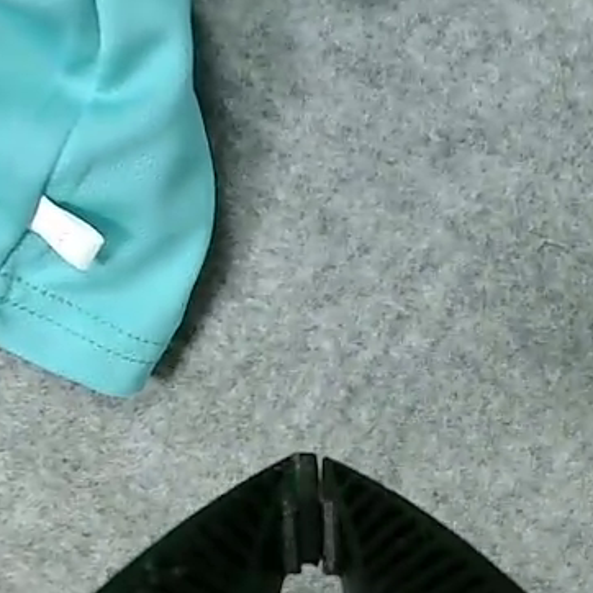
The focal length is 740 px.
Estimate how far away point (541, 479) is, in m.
0.235
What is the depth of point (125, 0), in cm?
16.3
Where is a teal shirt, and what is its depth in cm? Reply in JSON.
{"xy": [7, 89], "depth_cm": 17.6}
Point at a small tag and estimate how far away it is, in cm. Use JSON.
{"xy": [67, 233], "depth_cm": 18.2}
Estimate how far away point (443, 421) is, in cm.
23.1
